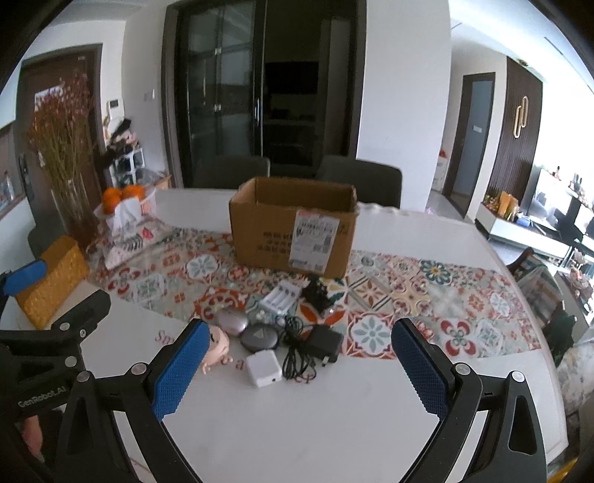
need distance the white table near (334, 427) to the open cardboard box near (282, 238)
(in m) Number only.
0.328
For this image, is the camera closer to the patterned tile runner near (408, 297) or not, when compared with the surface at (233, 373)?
Nope.
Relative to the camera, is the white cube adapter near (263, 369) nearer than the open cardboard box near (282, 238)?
Yep.
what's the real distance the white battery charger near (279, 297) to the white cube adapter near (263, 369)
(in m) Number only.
0.155
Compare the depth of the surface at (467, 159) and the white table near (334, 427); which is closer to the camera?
white table near (334, 427)
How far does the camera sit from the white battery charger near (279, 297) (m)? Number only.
0.417
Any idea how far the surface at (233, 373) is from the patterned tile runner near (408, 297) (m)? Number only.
0.361
